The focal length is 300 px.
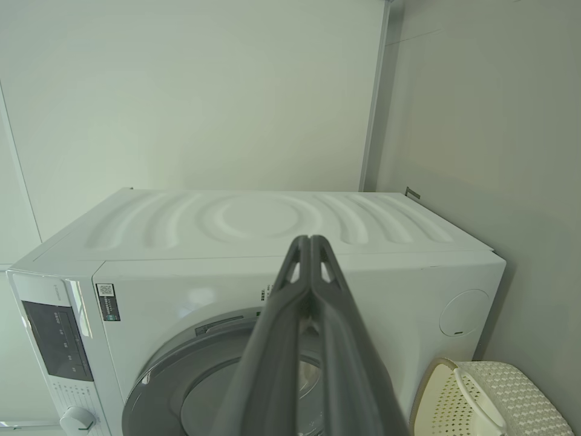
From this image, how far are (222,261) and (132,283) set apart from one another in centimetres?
13.9

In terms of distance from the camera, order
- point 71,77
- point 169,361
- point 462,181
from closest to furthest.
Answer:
point 169,361 < point 462,181 < point 71,77

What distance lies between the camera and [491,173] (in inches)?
24.25

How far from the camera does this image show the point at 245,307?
0.466 meters

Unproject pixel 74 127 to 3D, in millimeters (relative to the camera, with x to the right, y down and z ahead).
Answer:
(-698, -292, 985)

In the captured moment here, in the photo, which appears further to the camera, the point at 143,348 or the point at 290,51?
the point at 290,51

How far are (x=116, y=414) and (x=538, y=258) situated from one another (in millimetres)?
847

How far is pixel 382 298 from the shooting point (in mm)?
491

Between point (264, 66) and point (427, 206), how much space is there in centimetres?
67.8

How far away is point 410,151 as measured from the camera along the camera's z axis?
3.171 ft

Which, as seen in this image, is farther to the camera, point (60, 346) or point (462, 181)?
point (462, 181)

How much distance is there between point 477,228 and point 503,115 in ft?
0.780

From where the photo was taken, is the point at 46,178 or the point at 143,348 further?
the point at 46,178

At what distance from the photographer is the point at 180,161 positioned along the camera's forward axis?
1048 millimetres

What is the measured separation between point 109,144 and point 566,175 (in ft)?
3.912

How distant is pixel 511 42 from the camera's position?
588 mm

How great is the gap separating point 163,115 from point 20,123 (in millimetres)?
456

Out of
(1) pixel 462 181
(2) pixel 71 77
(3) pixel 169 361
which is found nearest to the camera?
(3) pixel 169 361

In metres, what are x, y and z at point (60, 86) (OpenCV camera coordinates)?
(-0.716, -0.407, 0.949)

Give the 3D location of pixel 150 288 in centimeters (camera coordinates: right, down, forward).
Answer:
(-21.7, 10.9, 45.6)

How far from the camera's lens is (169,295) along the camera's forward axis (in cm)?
45.8

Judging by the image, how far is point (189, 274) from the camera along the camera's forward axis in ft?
1.517

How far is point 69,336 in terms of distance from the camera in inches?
20.09
